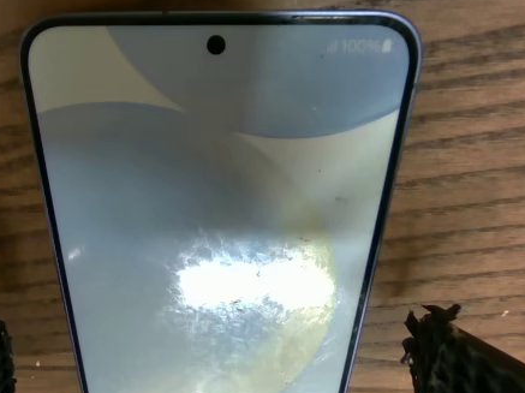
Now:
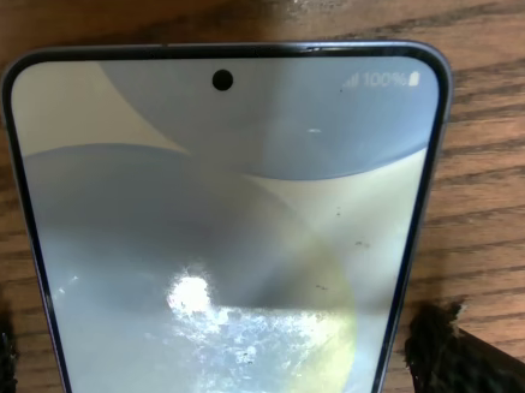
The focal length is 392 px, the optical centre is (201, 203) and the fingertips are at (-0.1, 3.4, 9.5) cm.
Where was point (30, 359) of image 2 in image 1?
[38, 308]
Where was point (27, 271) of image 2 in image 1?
[38, 223]
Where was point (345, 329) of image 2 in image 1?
[326, 280]
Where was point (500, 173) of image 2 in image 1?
[470, 139]
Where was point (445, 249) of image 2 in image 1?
[419, 209]
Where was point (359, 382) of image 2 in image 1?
[339, 331]
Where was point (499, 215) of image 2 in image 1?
[469, 178]
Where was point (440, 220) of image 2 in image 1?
[415, 182]
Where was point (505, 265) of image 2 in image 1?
[475, 226]
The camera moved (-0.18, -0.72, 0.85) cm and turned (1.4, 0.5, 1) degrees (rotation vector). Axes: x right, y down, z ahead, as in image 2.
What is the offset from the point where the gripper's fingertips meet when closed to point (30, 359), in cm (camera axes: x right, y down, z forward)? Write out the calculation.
In image 1: (38, 308)
Lens distortion: small
Without the rotation = (38, 308) rotated by (-1.4, -0.5, -1) degrees = (35, 322)
Disparity in y = 322 - 359 = -37 px
Pixels from centre = 322 - 203 = 119 px
Depth = (focal length * move down - pixels from centre * move ahead) / disparity = (392 * (-0.72) - 119 * 0.85) / (-37) = (-282.24 - 101.15) / (-37) = -383.39 / (-37) = 10.4 cm
Right of the camera = (x - centre x) * depth / focal length = (30 - 201) * 10.4 / 392 = -4.5 cm
Down from the camera = (y - centre y) * depth / focal length = (359 - 203) * 10.4 / 392 = 4.1 cm
Offset = (right, down, depth) - fingertips = (-4.5, 4.1, 10.4) - (-0.1, 3.4, 9.5) = (-4.4, 0.7, 0.9) cm
Between the fingers? maybe
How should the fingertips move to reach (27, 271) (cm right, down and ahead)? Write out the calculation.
In image 1: (38, 223)
Lens distortion: small
Without the rotation = (38, 223) rotated by (-1.4, -0.5, -1) degrees = (34, 236)
Disparity in y = 236 - 271 = -35 px
Pixels from centre = 236 - 203 = 33 px
Depth = (focal length * move down - pixels from centre * move ahead) / disparity = (392 * (-0.72) - 33 * 0.85) / (-35) = (-282.24 - 28.05) / (-35) = -310.29 / (-35) = 8.9 cm
Right of the camera = (x - centre x) * depth / focal length = (27 - 201) * 8.9 / 392 = -4.0 cm
Down from the camera = (y - centre y) * depth / focal length = (271 - 203) * 8.9 / 392 = 1.5 cm
Offset = (right, down, depth) - fingertips = (-4.0, 1.5, 8.9) - (-0.1, 3.4, 9.5) = (-3.9, -1.9, -0.6) cm
Between the fingers? no
